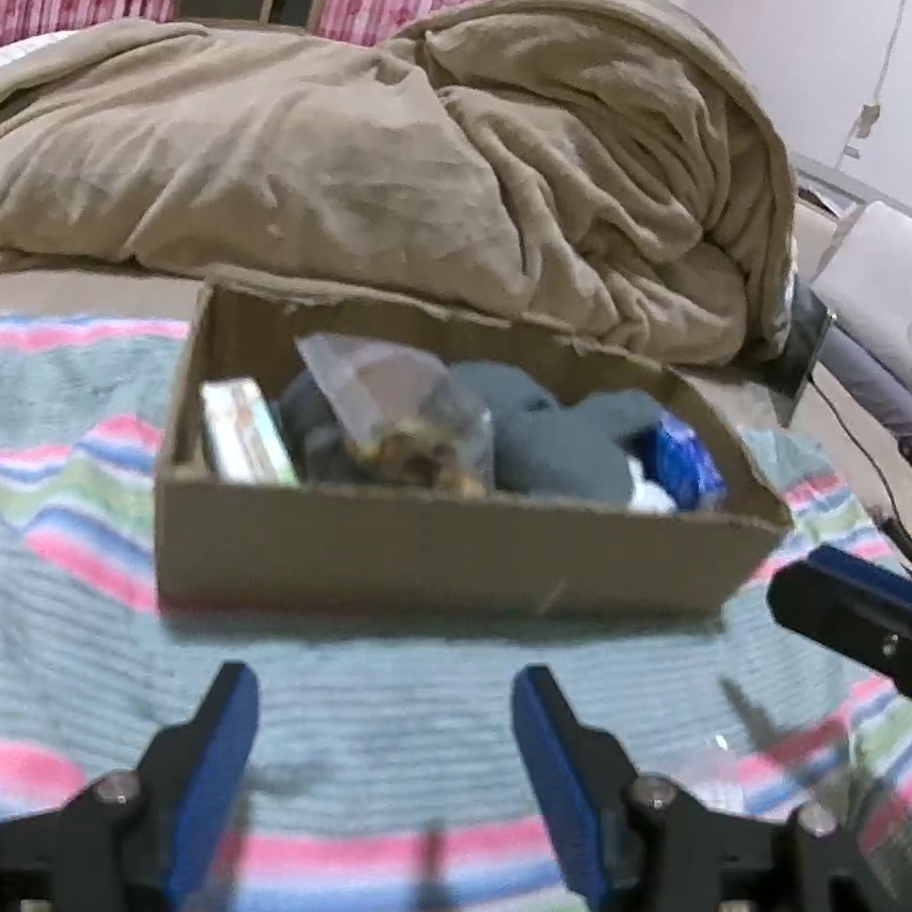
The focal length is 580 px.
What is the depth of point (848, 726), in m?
0.208
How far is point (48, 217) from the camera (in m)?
0.362
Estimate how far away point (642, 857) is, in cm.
6.6
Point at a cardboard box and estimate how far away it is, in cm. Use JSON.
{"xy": [440, 558], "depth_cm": 18.4}
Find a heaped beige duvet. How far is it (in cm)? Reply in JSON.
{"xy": [338, 143], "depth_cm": 38.9}
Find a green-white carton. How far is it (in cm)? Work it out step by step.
Location: (244, 435)
Opposite edges: (209, 449), (273, 424)
Apparent size = sqrt((273 - 209)^2 + (449 - 424)^2) = 69 px
Actual size ≈ 2.3 cm
Distance from the camera = focal length * actual size / apparent size = 580 * 2.3 / 69 = 19.3 cm
